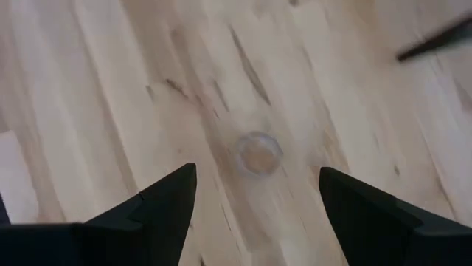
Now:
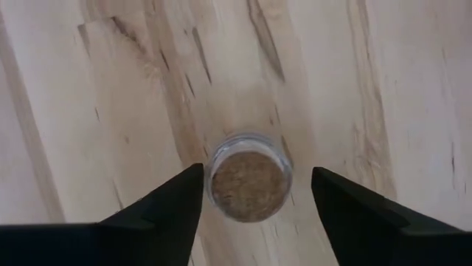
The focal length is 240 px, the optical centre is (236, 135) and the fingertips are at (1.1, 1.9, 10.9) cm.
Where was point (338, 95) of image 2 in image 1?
[302, 108]
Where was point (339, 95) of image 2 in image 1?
[303, 108]
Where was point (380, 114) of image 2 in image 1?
[329, 116]
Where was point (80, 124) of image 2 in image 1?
[149, 143]
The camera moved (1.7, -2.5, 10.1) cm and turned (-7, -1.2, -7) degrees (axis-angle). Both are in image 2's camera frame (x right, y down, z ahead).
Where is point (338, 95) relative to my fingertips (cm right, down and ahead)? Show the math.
Match in image 1: (302, 108)
Lens distortion: small
With the camera's turn undone = (302, 108) rotated by (7, 1.2, 7) degrees = (313, 86)
Disparity in x = 313 − 338 = -25 px
Pixels from centre = 313 − 236 = 77 px
Depth = (focal length × move right − pixels from centre × move ahead) ÷ disparity = (240 × 1.7 − 77 × 10.1) ÷ (-25) = (408 − 777.7) ÷ (-25) = -369.7 ÷ (-25) = 14.8 cm
Right of the camera = (x − centre x) × depth ÷ focal length = (338 − 236) × 14.8 ÷ 240 = 6.3 cm
Down from the camera = (y − centre y) × depth ÷ focal length = (95 − 135) × 14.8 ÷ 240 = -2.5 cm
Offset = (right, down, depth) − fingertips = (6.3, -2.5, 14.8) − (1.1, 1.9, 10.9) = (5.2, -4.4, 3.9) cm
Is that point where the fingertips would close? no
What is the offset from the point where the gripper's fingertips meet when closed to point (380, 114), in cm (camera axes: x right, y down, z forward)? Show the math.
Match in image 1: (329, 116)
Lens distortion: small
With the camera's turn undone = (329, 116) rotated by (7, 1.2, 7) degrees = (340, 98)
Disparity in x = 340 − 380 = -40 px
Pixels from centre = 340 − 236 = 104 px
Depth = (focal length × move right − pixels from centre × move ahead) ÷ disparity = (240 × 1.7 − 104 × 10.1) ÷ (-40) = (408 − 1050.4) ÷ (-40) = -642.4 ÷ (-40) = 16.1 cm
Right of the camera = (x − centre x) × depth ÷ focal length = (380 − 236) × 16.1 ÷ 240 = 9.7 cm
Down from the camera = (y − centre y) × depth ÷ focal length = (114 − 135) × 16.1 ÷ 240 = -1.4 cm
Offset = (right, down, depth) − fingertips = (9.7, -1.4, 16.1) − (1.1, 1.9, 10.9) = (8.6, -3.3, 5.2) cm
Is that point where the fingertips would close? no
